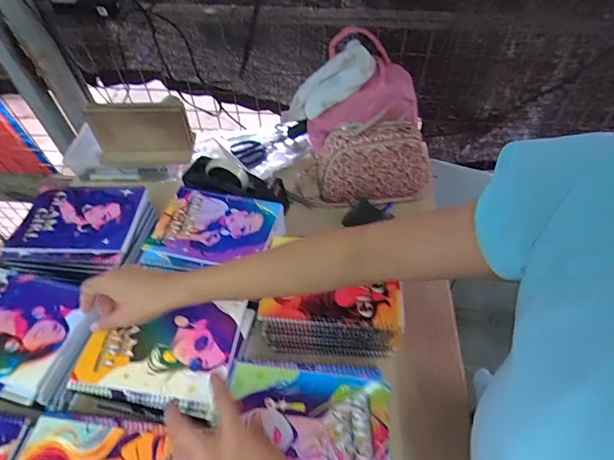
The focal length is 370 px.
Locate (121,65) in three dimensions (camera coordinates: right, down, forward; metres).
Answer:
(-0.460, -0.408, 0.929)

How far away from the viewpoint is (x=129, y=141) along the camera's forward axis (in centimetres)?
81.2

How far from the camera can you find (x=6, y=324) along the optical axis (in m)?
0.537

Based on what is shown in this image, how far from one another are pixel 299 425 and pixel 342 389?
68 millimetres

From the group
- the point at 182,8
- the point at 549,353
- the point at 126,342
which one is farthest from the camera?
the point at 182,8

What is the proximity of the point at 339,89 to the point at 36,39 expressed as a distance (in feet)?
2.199

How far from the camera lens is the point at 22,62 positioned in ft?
2.805

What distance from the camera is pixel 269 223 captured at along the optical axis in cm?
65.5

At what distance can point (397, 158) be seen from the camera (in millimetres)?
758

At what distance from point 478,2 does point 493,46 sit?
0.329 ft

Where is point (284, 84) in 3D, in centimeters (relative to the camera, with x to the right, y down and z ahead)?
(-5.8, -36.6, 94.4)

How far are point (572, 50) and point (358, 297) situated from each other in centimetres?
81.6

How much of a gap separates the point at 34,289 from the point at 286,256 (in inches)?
17.00

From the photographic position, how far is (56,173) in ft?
3.929

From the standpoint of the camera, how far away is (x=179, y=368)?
49.1 centimetres

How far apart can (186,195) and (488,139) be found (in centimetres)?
81.7

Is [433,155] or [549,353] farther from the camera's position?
[433,155]

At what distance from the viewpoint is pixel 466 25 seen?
0.819 m

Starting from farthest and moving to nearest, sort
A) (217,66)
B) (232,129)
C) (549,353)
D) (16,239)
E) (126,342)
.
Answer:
(232,129) > (217,66) > (16,239) > (126,342) > (549,353)

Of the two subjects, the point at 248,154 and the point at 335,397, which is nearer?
the point at 335,397

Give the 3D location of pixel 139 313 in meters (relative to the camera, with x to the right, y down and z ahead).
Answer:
(-0.183, 0.092, 0.410)

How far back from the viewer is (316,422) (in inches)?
17.74

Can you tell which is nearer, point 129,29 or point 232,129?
point 129,29
